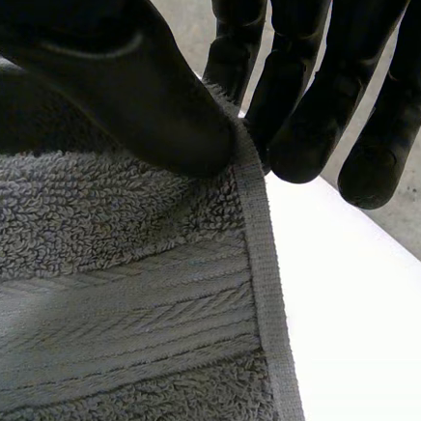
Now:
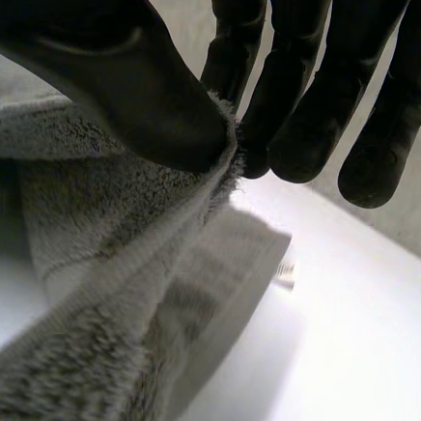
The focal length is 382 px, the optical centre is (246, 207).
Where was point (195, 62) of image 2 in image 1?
hidden
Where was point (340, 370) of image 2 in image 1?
out of view
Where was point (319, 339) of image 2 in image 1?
out of view
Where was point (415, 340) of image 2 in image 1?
out of view
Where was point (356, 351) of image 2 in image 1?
out of view
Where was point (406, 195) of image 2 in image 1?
out of view
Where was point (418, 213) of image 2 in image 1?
out of view
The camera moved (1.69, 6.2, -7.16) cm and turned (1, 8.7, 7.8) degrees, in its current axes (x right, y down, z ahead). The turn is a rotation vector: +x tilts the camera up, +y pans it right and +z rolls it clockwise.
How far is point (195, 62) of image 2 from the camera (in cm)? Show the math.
Same point in image 1: hidden, so can't triangulate
Estimated depth ≈ 73.9 cm
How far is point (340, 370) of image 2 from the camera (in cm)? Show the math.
Same point in image 1: out of view, so can't triangulate
Estimated depth ≈ 33.1 cm
